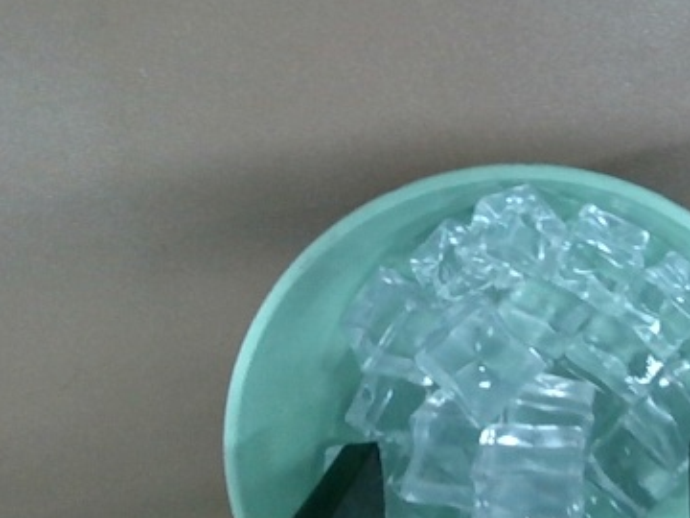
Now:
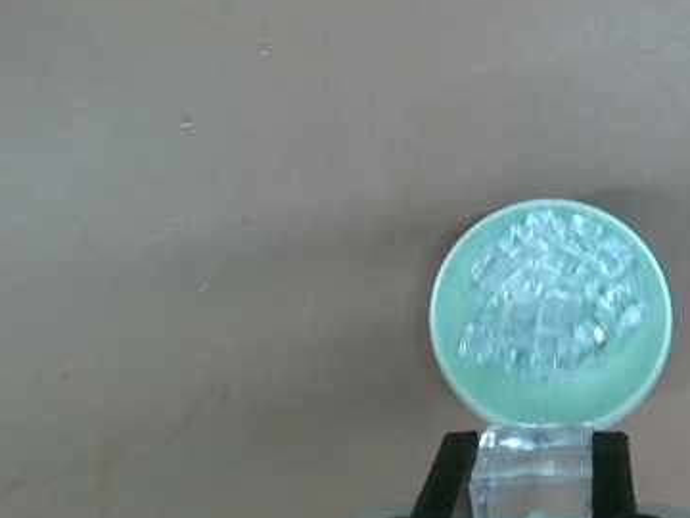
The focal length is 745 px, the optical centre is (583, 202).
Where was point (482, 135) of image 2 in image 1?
[385, 22]
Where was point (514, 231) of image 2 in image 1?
[447, 237]
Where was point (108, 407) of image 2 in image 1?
out of view
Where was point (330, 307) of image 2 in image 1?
[68, 384]
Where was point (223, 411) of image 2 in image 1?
out of view
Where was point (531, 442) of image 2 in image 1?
moved
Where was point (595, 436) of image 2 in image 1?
on the gripper
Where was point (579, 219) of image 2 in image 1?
[599, 215]
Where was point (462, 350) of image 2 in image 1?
hidden
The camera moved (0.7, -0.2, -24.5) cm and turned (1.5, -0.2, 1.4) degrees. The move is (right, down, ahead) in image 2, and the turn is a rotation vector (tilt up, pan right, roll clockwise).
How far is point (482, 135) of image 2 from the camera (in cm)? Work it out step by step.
Match in image 1: (385, 22)
Lens distortion: small
Corrected for the turn = (385, 22) rotated by (-1.5, 0.2, -1.4) degrees = (385, 47)
Parallax in x = 385 - 482 = -97 px
Pixels from centre = 385 - 583 = -198 px
Depth = (focal length * move right - pixels from centre * move ahead) / parallax = (745 * 0.7 - (-198) * (-24.5)) / (-97) = (521.5 - 4851) / (-97) = -4329.5 / (-97) = 44.6 cm
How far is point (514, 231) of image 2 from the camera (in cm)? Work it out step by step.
Match in image 1: (447, 237)
Lens distortion: small
Corrected for the turn = (447, 237) rotated by (-1.5, 0.2, -1.4) degrees = (451, 260)
Parallax in x = 451 - 514 = -63 px
Pixels from centre = 451 - 583 = -132 px
Depth = (focal length * move right - pixels from centre * move ahead) / parallax = (745 * 0.7 - (-132) * (-24.5)) / (-63) = (521.5 - 3234) / (-63) = -2712.5 / (-63) = 43.1 cm
